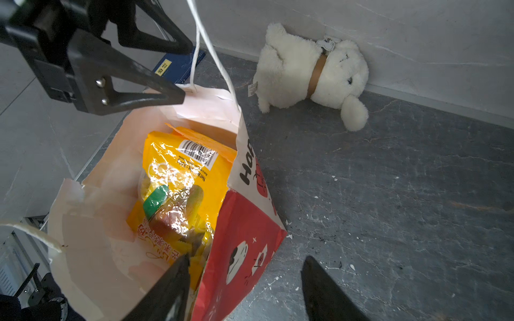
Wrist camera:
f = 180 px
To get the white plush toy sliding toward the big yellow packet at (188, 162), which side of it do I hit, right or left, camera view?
right
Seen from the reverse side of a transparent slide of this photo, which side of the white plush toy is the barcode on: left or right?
right
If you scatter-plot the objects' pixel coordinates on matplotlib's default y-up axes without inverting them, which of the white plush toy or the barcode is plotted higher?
the barcode
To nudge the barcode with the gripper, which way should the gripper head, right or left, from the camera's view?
left
